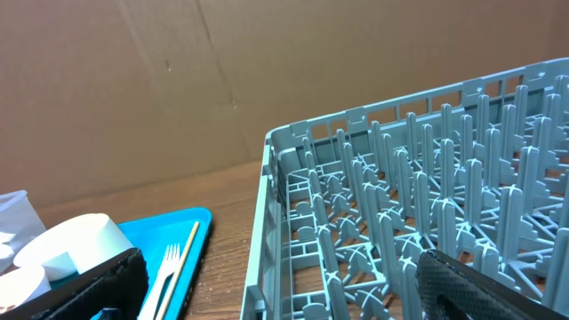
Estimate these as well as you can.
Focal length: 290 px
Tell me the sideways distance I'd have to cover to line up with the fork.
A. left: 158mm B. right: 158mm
A.
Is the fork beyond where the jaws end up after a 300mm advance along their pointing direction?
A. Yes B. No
B.
